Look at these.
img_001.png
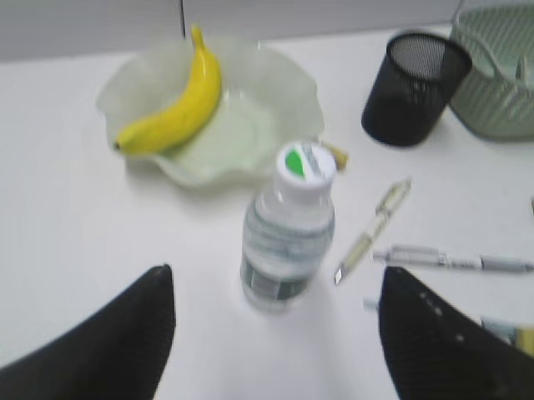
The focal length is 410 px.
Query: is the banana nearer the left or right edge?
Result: left
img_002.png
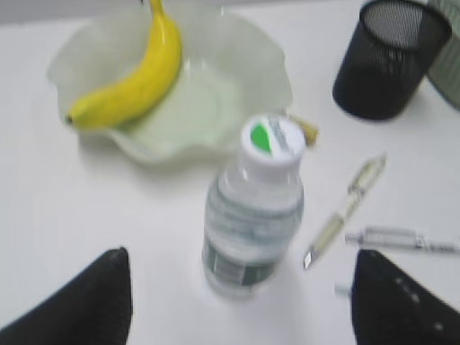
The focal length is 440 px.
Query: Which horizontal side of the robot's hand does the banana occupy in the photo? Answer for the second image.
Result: left
